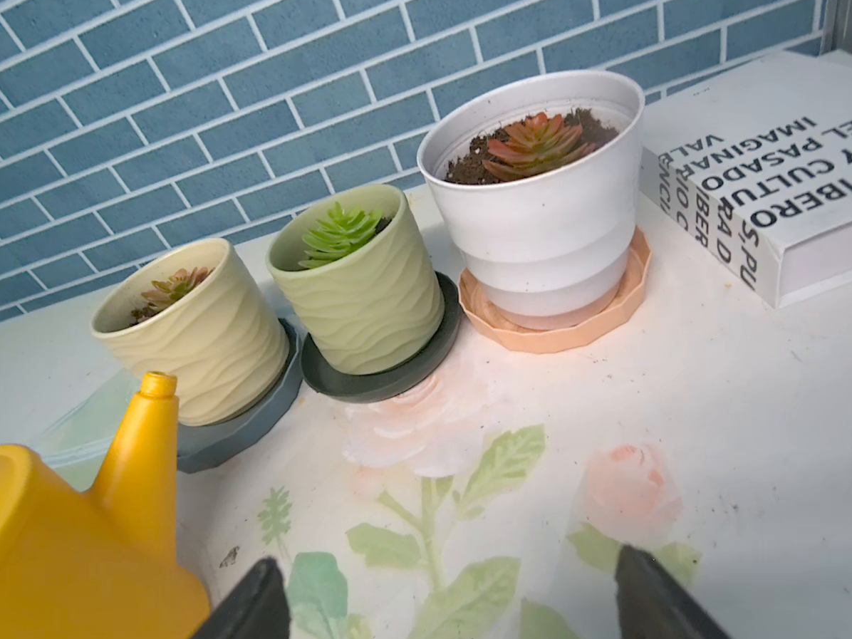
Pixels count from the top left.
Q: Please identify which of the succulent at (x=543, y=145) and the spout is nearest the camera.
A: spout
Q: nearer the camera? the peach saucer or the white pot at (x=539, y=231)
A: white pot
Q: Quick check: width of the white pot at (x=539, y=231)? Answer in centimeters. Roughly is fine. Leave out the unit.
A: 11
